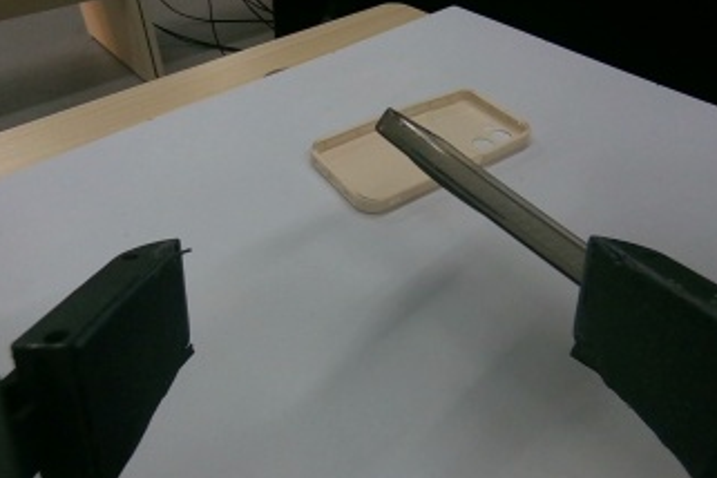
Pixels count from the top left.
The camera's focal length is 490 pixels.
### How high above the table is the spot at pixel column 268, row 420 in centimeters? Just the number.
0.0

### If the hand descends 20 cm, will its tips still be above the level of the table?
no

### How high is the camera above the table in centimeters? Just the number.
22.7

